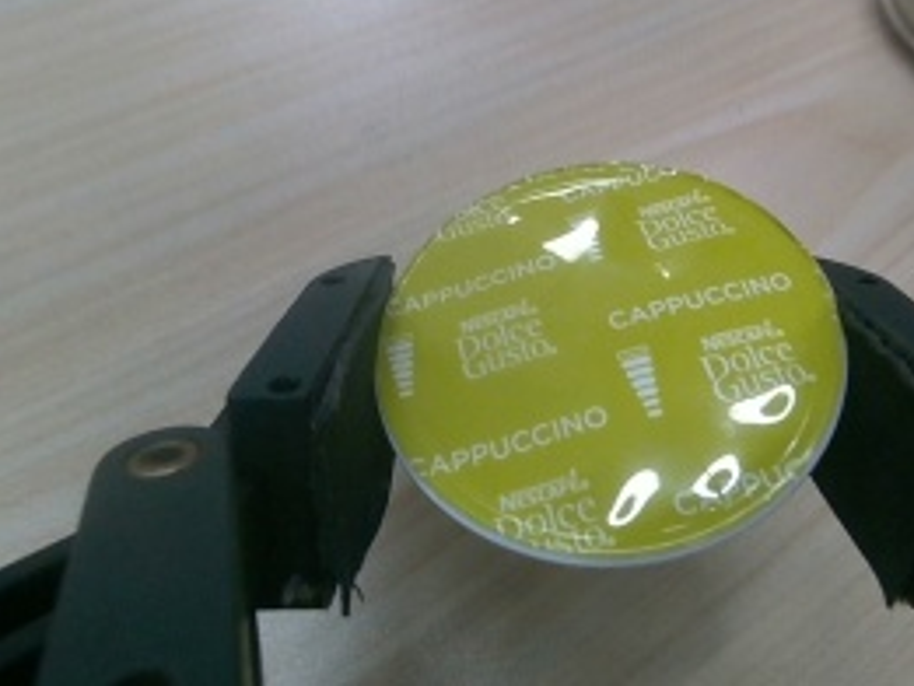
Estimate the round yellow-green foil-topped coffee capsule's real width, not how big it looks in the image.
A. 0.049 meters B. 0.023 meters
A. 0.049 meters
